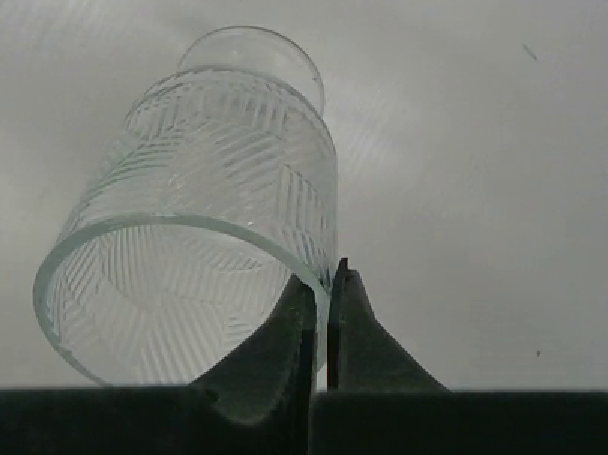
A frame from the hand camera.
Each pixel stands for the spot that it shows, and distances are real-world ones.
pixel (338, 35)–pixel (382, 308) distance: 17.0 cm
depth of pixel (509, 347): 39.3 cm
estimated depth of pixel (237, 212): 12.6 cm
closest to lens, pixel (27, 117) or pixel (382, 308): Pixel (27, 117)
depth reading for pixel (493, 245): 37.4 cm
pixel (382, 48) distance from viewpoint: 33.6 cm
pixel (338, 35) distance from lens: 33.2 cm
